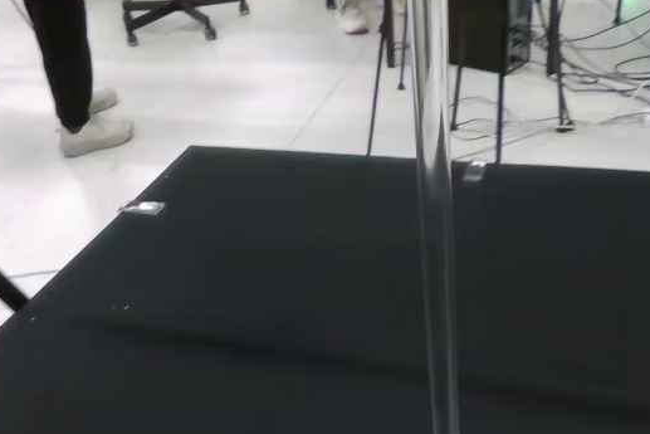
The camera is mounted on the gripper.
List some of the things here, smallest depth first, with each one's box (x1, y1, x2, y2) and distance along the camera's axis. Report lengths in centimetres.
white sneaker: [60, 114, 133, 159]; 266.6 cm
white sneaker: [89, 88, 118, 116]; 287.9 cm

